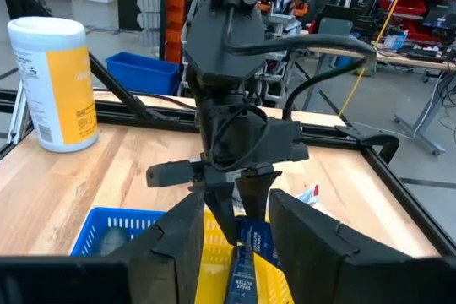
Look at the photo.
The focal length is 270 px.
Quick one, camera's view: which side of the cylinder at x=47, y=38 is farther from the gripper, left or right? left
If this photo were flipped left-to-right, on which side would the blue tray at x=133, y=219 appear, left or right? right
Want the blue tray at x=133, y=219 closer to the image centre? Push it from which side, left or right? left
